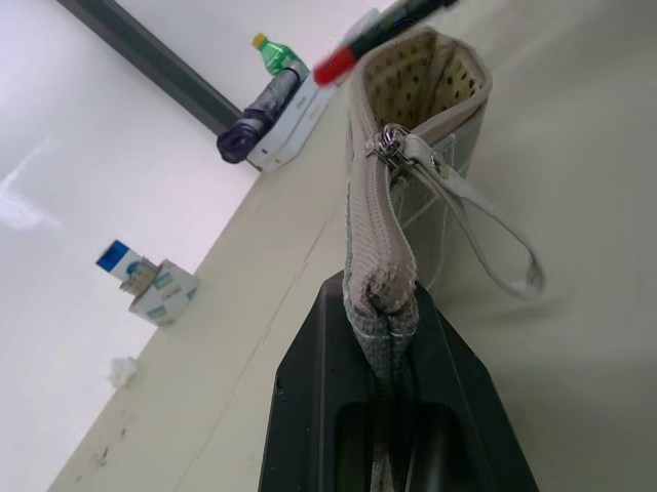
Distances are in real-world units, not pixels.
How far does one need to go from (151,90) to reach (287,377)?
880 millimetres

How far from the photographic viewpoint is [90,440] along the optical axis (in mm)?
550

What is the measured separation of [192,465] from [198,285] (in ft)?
1.162

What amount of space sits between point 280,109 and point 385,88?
1.648 ft

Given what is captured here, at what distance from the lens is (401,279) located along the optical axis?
0.064m

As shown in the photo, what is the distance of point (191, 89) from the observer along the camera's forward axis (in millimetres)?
782

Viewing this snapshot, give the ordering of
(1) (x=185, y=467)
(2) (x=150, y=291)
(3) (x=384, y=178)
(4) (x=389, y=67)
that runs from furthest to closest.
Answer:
1. (2) (x=150, y=291)
2. (1) (x=185, y=467)
3. (4) (x=389, y=67)
4. (3) (x=384, y=178)

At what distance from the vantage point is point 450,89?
171 mm

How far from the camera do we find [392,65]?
0.164 metres

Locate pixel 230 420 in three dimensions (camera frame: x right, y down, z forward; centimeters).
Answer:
(-7.0, 12.7, 29.6)

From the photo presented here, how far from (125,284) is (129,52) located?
0.497 m

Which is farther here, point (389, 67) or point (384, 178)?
point (389, 67)

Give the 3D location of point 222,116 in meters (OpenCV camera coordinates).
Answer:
(-0.208, -0.265, 0.805)

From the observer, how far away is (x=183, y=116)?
819 mm

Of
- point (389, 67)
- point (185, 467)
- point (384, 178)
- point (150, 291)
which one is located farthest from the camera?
point (150, 291)

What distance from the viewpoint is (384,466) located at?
0.225 feet

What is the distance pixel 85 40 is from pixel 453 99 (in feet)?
2.757

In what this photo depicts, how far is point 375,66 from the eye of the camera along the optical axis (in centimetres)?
15.8

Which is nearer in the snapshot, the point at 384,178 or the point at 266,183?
the point at 384,178

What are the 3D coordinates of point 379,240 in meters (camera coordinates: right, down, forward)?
(0.009, -0.001, 0.067)

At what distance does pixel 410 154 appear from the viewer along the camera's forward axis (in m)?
0.097

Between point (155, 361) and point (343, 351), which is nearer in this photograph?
point (343, 351)

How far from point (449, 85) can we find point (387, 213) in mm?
124
